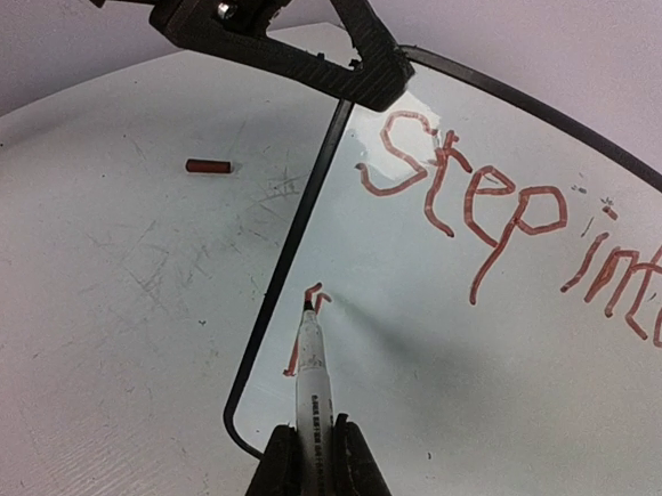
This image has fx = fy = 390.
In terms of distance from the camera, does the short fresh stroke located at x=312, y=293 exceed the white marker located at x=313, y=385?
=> yes
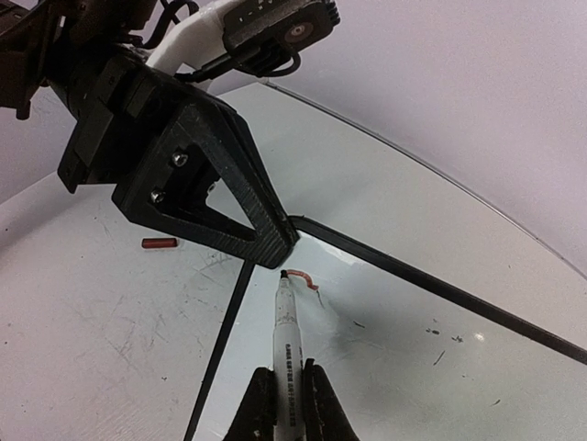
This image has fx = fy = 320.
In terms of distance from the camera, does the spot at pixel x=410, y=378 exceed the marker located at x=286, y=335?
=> yes
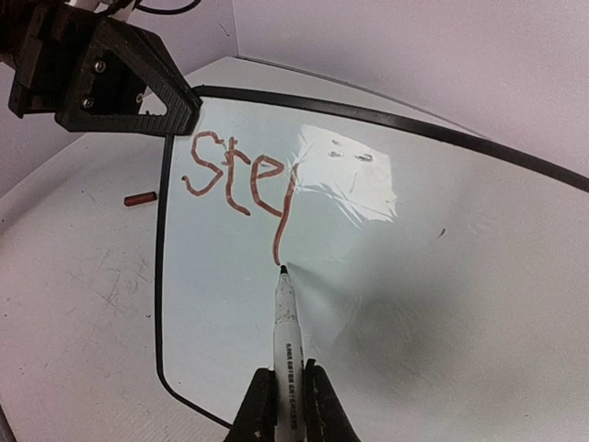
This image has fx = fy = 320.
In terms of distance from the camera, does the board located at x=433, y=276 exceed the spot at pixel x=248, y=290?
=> no
